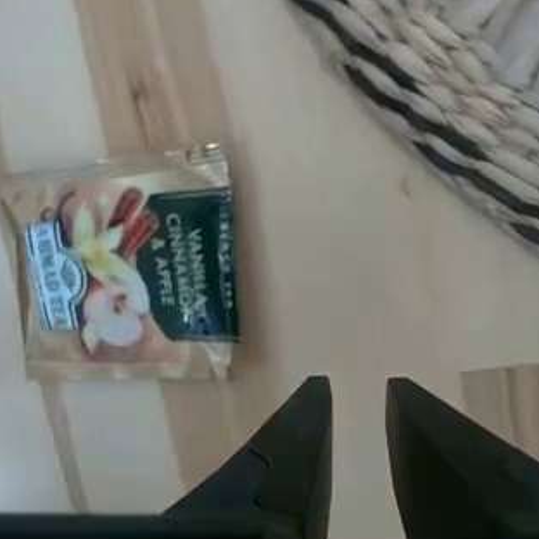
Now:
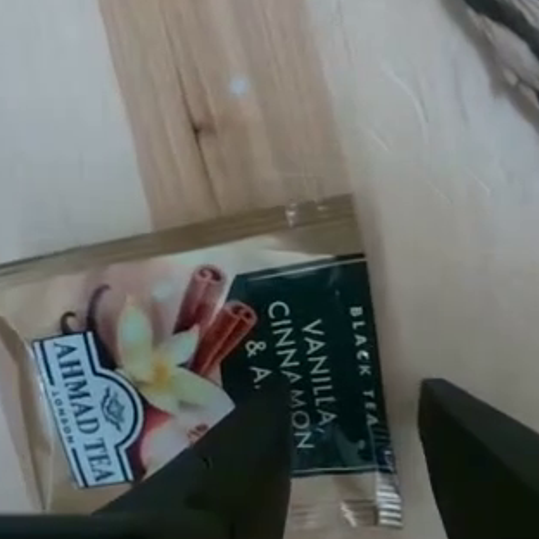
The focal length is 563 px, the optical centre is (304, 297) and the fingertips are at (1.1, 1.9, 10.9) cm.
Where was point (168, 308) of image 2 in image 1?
[106, 211]
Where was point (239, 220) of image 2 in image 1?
[158, 156]
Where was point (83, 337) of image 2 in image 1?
[53, 225]
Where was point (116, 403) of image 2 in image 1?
[70, 272]
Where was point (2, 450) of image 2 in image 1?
[8, 307]
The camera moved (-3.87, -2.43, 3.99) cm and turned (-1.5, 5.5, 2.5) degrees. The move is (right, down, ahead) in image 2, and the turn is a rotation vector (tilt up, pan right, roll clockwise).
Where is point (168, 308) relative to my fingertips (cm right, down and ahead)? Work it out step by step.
In image 1: (106, 211)
Lens distortion: small
With the camera's turn undone = (106, 211) rotated by (1.5, -5.5, -2.5) degrees = (38, 202)
Disparity in x = 38 - 168 = -130 px
Pixels from centre = 38 - 304 = -266 px
Depth = (focal length × move right - pixels from centre × move ahead) / disparity = (563 × (-3.87) - (-266) × 3.99) / (-130) = (-2178.81 - (-1061.34)) / (-130) = -1117.47 / (-130) = 8.6 cm
Right of the camera = (x - centre x) × depth / focal length = (168 - 304) × 8.6 / 563 = -2.1 cm
Down from the camera = (y - centre y) × depth / focal length = (308 - 297) × 8.6 / 563 = 0.2 cm
Offset = (right, down, depth) - fingertips = (-2.1, 0.2, 8.6) - (1.1, 1.9, 10.9) = (-3.2, -1.7, -2.3) cm
Between the fingers? no
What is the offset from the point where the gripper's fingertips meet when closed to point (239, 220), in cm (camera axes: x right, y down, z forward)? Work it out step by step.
In image 1: (158, 156)
Lens distortion: small
With the camera's turn undone = (158, 156) rotated by (1.5, -5.5, -2.5) degrees = (91, 144)
Disparity in x = 91 - 239 = -148 px
Pixels from centre = 91 - 304 = -213 px
Depth = (focal length × move right - pixels from centre × move ahead) / disparity = (563 × (-3.87) - (-213) × 3.99) / (-148) = (-2178.81 - (-849.87)) / (-148) = -1328.94 / (-148) = 9.0 cm
Right of the camera = (x - centre x) × depth / focal length = (239 - 304) × 9.0 / 563 = -1.0 cm
Down from the camera = (y - centre y) × depth / focal length = (220 - 297) × 9.0 / 563 = -1.2 cm
Offset = (right, down, depth) - fingertips = (-1.0, -1.2, 9.0) - (1.1, 1.9, 10.9) = (-2.1, -3.1, -1.9) cm
Between the fingers? no
